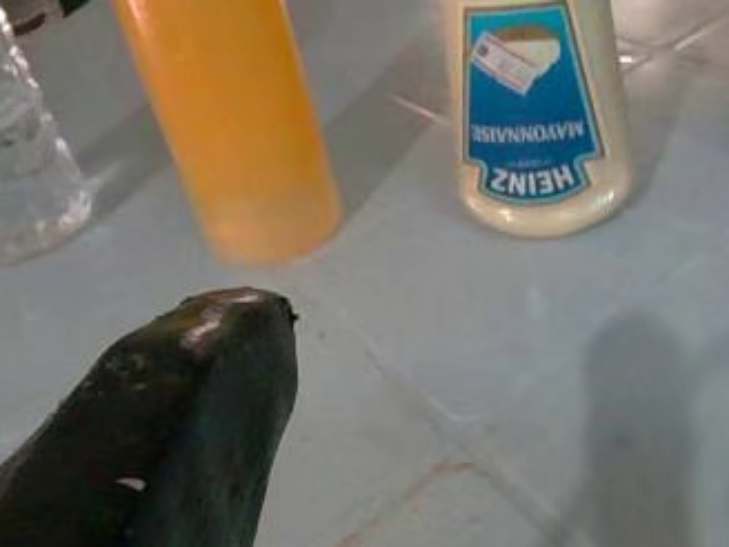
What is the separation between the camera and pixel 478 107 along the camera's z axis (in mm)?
278

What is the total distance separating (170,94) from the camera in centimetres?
29.5

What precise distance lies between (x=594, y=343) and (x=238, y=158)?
0.436ft

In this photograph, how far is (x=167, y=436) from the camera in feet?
0.23

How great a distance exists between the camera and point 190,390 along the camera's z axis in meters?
0.08

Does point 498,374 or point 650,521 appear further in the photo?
point 498,374

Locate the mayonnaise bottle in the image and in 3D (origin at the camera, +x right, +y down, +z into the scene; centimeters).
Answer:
(521, 41), at (4.6, -6.8, 26.2)

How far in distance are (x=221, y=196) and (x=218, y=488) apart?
9.46 inches

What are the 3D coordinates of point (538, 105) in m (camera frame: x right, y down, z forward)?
(0.053, -0.051, 0.271)

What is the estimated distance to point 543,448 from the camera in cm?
22.0

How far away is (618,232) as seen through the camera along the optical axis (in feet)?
0.94

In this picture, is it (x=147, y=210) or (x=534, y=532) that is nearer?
(x=534, y=532)

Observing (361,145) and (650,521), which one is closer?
(650,521)

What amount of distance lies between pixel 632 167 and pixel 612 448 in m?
0.12

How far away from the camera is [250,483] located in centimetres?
9.0

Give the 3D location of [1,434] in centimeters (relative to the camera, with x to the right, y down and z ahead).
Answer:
(-10.7, 4.8, 28.8)

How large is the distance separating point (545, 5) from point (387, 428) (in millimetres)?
127

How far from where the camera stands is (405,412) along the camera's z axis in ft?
0.80
